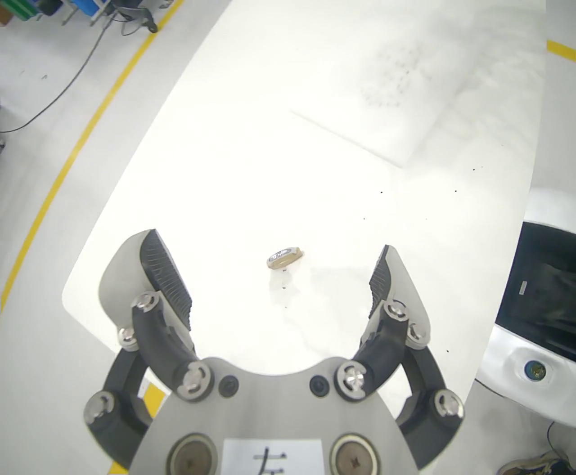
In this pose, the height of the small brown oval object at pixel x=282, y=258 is 40 millimetres.
